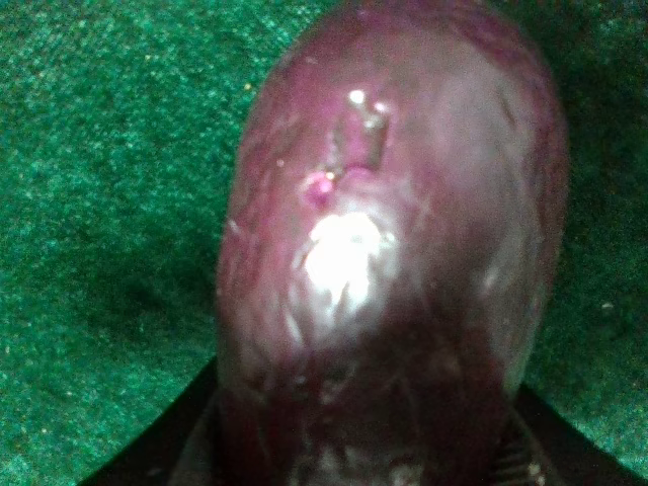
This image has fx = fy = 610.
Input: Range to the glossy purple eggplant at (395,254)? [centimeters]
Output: 7.1 cm
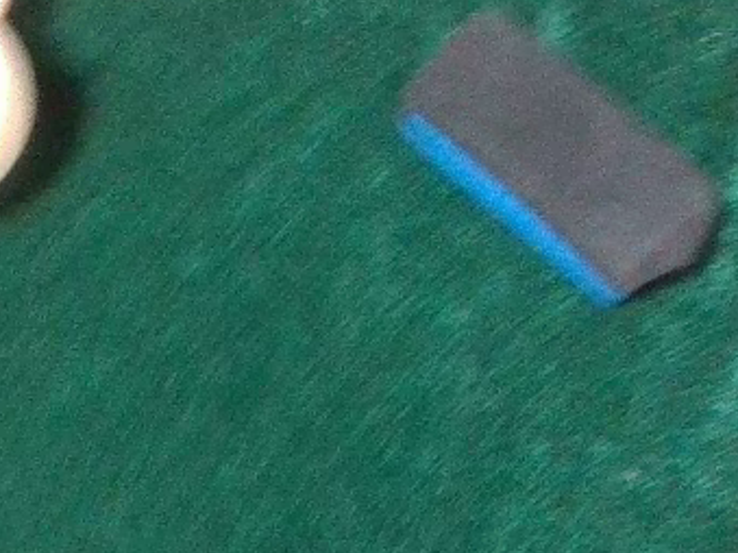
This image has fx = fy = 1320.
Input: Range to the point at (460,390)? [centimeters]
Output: 47.8 cm
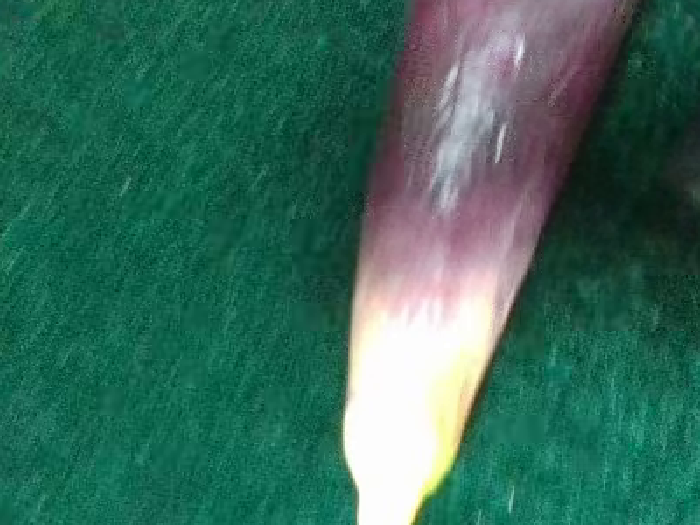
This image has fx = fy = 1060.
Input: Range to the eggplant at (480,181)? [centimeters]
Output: 23.2 cm
